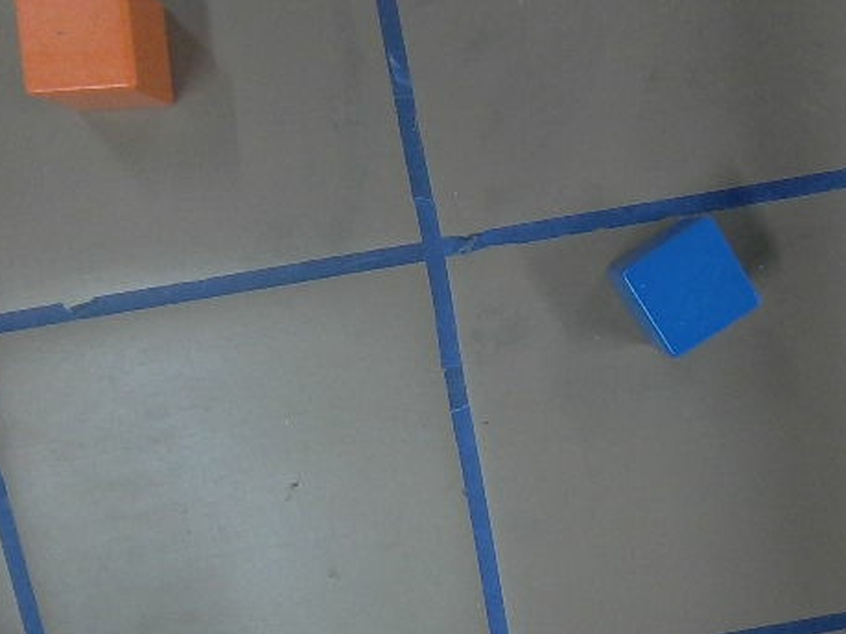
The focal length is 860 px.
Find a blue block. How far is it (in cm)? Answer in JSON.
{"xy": [684, 286], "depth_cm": 39.7}
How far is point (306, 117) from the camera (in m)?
0.43
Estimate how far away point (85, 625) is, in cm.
46.2
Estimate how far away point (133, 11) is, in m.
0.38
